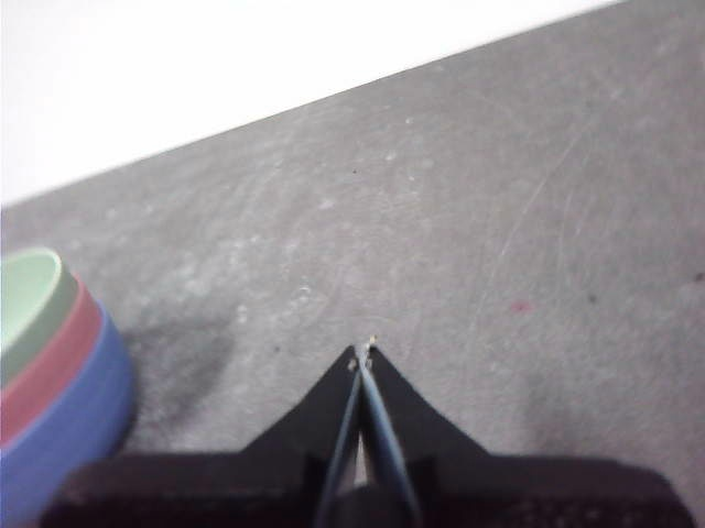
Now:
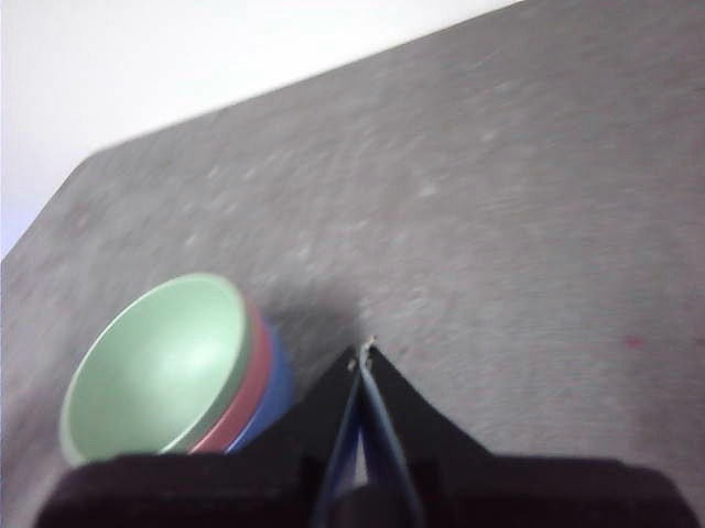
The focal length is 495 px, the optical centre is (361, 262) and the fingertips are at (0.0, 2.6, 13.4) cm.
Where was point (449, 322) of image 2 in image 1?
[331, 315]
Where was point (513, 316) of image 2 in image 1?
[399, 300]
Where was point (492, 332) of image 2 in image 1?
[376, 318]
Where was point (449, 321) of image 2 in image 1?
[331, 314]
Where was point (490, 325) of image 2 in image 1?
[374, 311]
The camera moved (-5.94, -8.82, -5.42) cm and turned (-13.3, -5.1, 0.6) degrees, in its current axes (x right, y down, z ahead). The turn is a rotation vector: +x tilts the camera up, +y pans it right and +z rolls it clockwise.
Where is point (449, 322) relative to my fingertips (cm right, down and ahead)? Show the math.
Match in image 1: (331, 315)
Lens distortion: small
With the camera's turn undone = (331, 315) rotated by (13.3, 5.1, -0.6) degrees = (375, 200)
Shift in y = 200 − 322 = -122 px
Pixels from centre = 200 − 262 = -62 px
Depth = (focal length × move down − pixels from centre × move ahead) / shift = (495 × (-8.82) − (-62) × (-5.42)) / (-122) = (-4365.9 − 336.04) / (-122) = -4701.94 / (-122) = 38.5 cm
Right of the camera = (x − centre x) × depth / focal length = (449 − 361) × 38.5 / 495 = 6.8 cm
Down from the camera = (y − centre y) × depth / focal length = (322 − 262) × 38.5 / 495 = 4.7 cm
Offset = (right, down, depth) − fingertips = (6.8, 4.7, 38.5) − (0.0, 2.6, 13.4) = (6.8, 2.1, 25.1) cm
Is that point where the fingertips would close? no
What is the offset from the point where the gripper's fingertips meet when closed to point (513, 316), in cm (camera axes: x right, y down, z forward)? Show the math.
Match in image 1: (399, 300)
Lens distortion: small
With the camera's turn undone = (399, 300) rotated by (13.3, 5.1, -0.6) degrees = (444, 183)
Shift in y = 183 − 316 = -133 px
Pixels from centre = 183 − 262 = -79 px
Depth = (focal length × move down − pixels from centre × move ahead) / shift = (495 × (-8.82) − (-79) × (-5.42)) / (-133) = (-4365.9 − 428.18) / (-133) = -4794.08 / (-133) = 36.0 cm
Right of the camera = (x − centre x) × depth / focal length = (513 − 361) × 36.0 / 495 = 11.1 cm
Down from the camera = (y − centre y) × depth / focal length = (316 − 262) × 36.0 / 495 = 3.9 cm
Offset = (right, down, depth) − fingertips = (11.1, 3.9, 36.0) − (0.0, 2.6, 13.4) = (11.1, 1.3, 22.6) cm
Is that point where the fingertips would close? no
